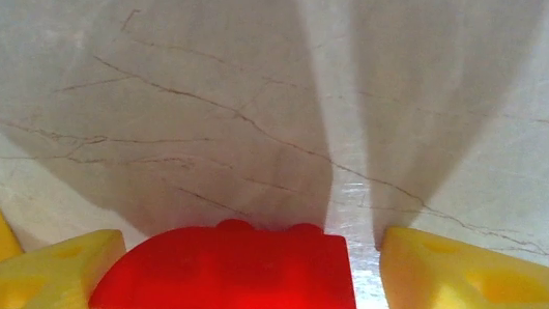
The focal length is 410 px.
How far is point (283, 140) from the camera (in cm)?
7.8
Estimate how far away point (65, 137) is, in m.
0.08
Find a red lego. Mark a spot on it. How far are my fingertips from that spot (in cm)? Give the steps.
Where the fingertips would meet: at (252, 250), depth ~ 9.3 cm
Red lego: at (231, 282), depth ~ 6.9 cm
Ahead = object depth - fingertip depth = 6.9 - 9.3 = -2.4 cm
Right of the fingertips ~ -0.4 cm
Down from the fingertips ~ -0.3 cm
Total distance = sqrt(ahead**2 + right**2 + down**2) = sqrt((-2.4)**2 + (-0.4)**2 + (-0.3)**2) = 2.5 cm
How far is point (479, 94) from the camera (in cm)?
7.0
